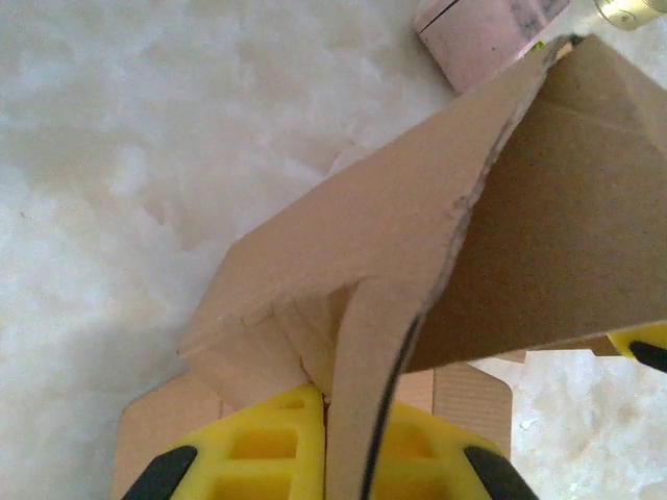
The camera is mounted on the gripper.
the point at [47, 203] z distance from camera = 18.5 centimeters
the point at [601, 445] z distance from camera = 32.8 centimeters
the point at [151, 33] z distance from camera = 20.9 centimeters
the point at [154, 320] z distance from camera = 20.1 centimeters
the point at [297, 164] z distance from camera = 23.7 centimeters
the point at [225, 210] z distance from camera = 21.8 centimeters
